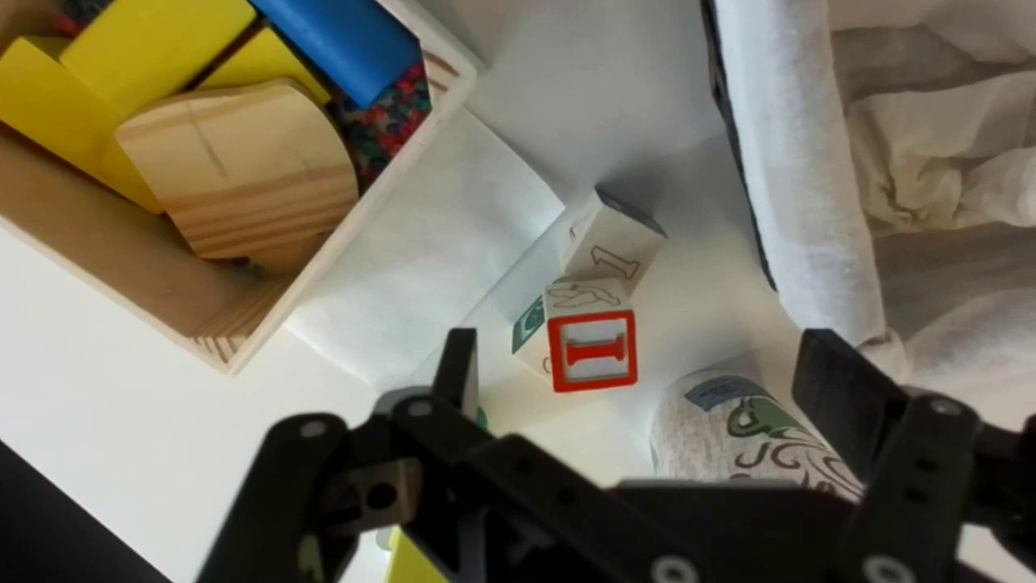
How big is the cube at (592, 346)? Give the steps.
Actual size ≈ 3.9 cm
Edge pixels: (585, 280), (597, 388)
Apparent size = √((597 − 585)² + (388 − 280)²) = 109 px
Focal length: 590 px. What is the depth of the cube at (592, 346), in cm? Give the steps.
Depth = focal length × actual size ÷ apparent size = 590 × 3.9 ÷ 109 = 21.1 cm
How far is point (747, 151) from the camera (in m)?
0.18
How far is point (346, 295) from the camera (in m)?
0.26
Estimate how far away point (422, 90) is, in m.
0.22
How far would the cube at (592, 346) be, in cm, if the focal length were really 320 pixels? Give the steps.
Depth = focal length × actual size ÷ apparent size = 320 × 3.9 ÷ 109 = 11.4 cm
